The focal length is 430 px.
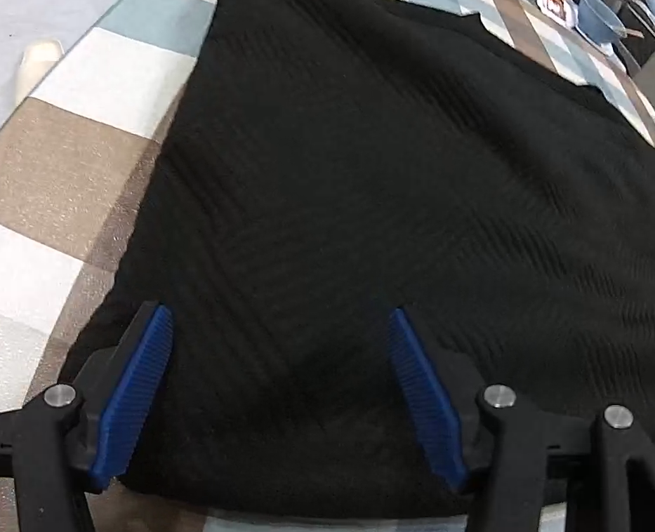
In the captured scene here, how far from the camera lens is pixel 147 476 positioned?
0.383 feet

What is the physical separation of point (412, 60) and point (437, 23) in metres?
0.14

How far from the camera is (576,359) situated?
217 millimetres

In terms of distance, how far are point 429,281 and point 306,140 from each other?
90 mm

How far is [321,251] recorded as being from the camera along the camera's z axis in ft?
0.58

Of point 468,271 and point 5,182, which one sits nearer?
point 5,182

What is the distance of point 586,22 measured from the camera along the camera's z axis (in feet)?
3.09

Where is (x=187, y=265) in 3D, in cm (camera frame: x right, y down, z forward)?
(-5.1, 0.1, 15.2)

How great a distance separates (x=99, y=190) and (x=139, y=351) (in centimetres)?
11.4

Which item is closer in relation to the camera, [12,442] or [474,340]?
[12,442]

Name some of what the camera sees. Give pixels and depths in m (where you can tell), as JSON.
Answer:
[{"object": "checked tablecloth", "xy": [61, 173], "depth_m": 0.169}, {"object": "black knit garment", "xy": [405, 194], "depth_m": 0.217}, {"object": "bowl", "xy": [598, 15]}]

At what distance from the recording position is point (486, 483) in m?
0.06

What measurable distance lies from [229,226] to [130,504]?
0.373ft

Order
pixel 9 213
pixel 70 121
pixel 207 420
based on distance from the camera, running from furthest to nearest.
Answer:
1. pixel 70 121
2. pixel 9 213
3. pixel 207 420

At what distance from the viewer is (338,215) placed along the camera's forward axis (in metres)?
0.19

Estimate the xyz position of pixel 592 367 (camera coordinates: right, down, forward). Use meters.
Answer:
(0.160, 0.067, 0.221)

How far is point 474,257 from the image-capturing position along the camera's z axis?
0.715 feet

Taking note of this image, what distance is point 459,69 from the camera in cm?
27.0
